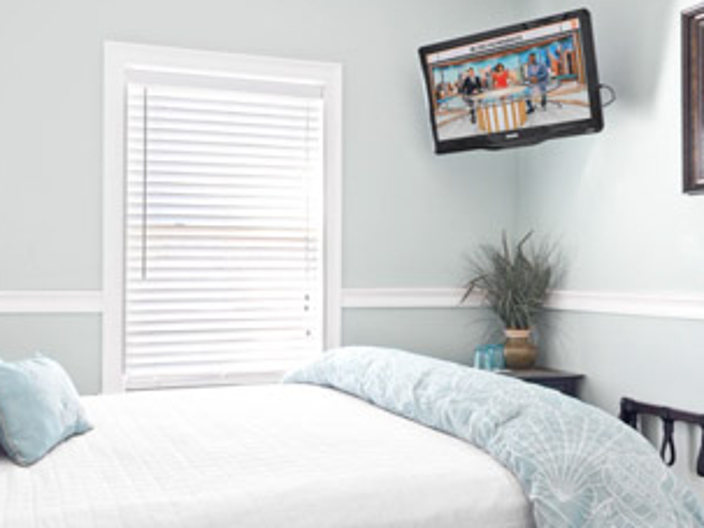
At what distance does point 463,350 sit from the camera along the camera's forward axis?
4400mm

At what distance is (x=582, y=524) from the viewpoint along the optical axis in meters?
1.82

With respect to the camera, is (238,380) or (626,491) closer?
(626,491)

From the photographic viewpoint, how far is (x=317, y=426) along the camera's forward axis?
2.31 metres

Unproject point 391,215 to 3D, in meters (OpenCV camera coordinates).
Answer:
(0.18, -0.24, 4.24)

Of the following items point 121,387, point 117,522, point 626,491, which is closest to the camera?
point 117,522

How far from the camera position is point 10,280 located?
11.4ft

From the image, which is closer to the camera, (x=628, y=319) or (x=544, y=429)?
(x=544, y=429)

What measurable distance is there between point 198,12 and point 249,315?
4.52 ft

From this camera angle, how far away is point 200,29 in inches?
150

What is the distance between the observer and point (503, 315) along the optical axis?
14.0 ft

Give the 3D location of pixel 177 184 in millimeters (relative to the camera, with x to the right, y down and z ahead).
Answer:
(-791, -354, 3831)

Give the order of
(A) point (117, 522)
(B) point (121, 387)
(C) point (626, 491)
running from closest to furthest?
(A) point (117, 522) → (C) point (626, 491) → (B) point (121, 387)

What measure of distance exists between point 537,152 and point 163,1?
1.94 meters

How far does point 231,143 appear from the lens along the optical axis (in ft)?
12.9

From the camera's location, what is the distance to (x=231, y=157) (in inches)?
155

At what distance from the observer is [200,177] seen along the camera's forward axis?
153 inches

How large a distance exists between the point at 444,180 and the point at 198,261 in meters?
1.32

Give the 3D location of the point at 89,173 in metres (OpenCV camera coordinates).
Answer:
(-1.13, -0.39, 3.62)

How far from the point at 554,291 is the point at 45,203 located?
2.38 m

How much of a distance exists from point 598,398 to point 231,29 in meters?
2.34

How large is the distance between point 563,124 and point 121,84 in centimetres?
188

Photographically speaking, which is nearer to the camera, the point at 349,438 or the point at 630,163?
the point at 349,438
